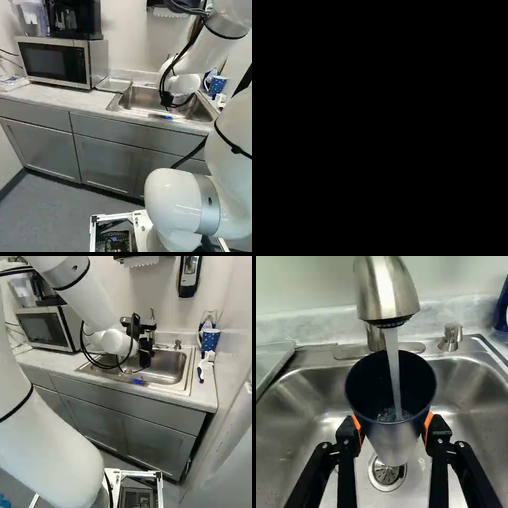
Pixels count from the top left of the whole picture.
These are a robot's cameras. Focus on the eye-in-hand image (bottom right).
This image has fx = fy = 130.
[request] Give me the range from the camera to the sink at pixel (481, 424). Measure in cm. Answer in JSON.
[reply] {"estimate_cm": 30.5}
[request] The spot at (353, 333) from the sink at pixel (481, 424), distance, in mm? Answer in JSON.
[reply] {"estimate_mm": 453}
